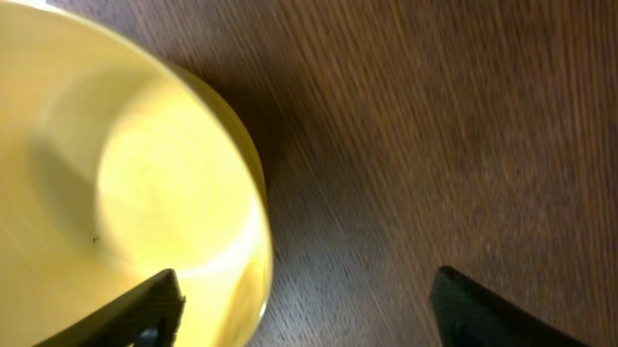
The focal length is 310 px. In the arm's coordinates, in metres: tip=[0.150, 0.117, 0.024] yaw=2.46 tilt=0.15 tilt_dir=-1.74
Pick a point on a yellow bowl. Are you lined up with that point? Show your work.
Yellow bowl: pixel (131, 178)
Going straight down, the gripper lands at: (314, 227)
Gap right in the picture ≈ -0.072 m
Gap up in the picture ≈ 0.021 m
Picture right, in the arm's axes = (cos(yaw), sin(yaw)) = (cos(2.46), sin(2.46)) = (-0.777, 0.630)
Picture up, in the arm's axes = (-sin(yaw), cos(yaw)) = (-0.630, -0.777)
Move = gap right · picture right + gap up · picture up = -0.072 · (-0.777, 0.630) + 0.021 · (-0.630, -0.777) = (0.043, -0.062) m
Goal = tip + move = (0.150, 0.117) + (0.043, -0.062) = (0.193, 0.055) m
Distance to move = √(0.043² + (-0.062)²) = 0.075 m
Lined up (within 0.02 m)? 0.075 ≥ 0.02, so no
